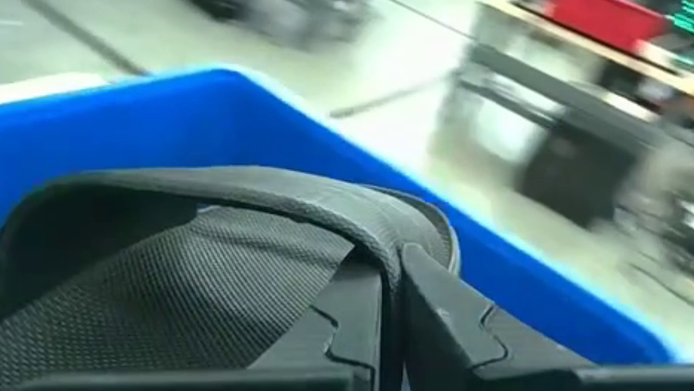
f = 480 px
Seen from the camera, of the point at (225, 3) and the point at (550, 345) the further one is the point at (225, 3).
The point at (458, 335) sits 0.07 m from the camera.
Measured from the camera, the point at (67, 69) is 2.57 m away.
